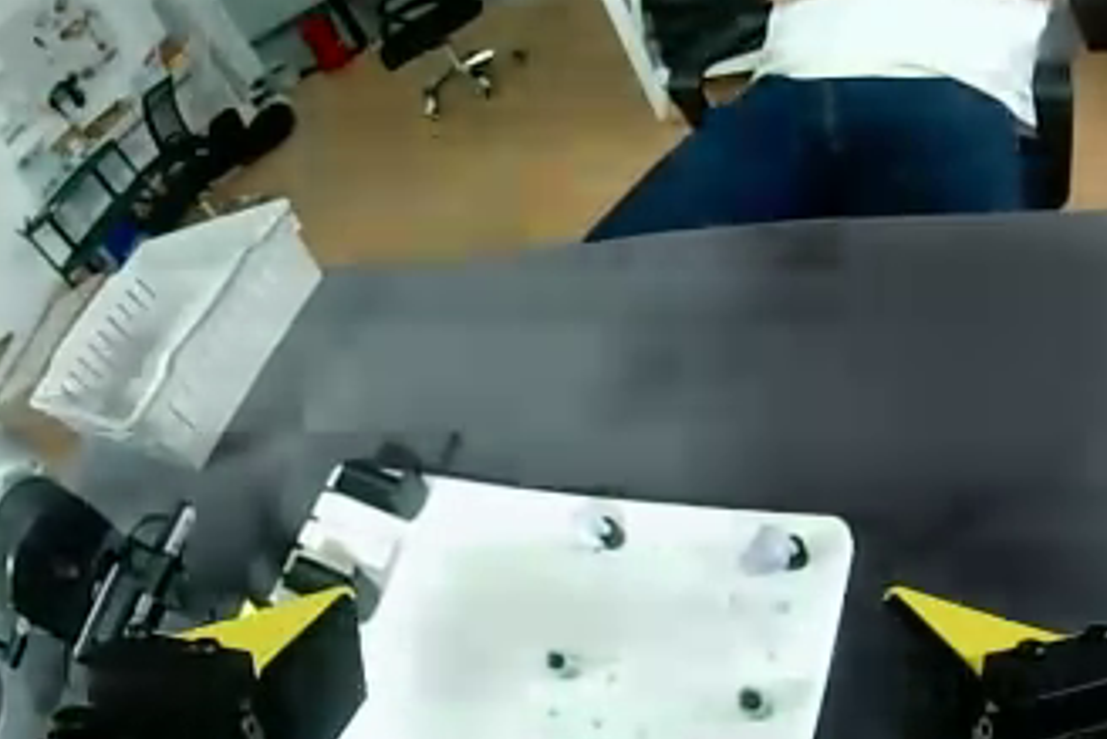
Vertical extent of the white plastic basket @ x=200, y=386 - 8.0cm.
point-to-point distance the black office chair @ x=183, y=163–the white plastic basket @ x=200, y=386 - 313.3cm.
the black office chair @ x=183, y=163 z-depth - 282.8cm.
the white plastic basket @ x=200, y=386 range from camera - 47.9cm.
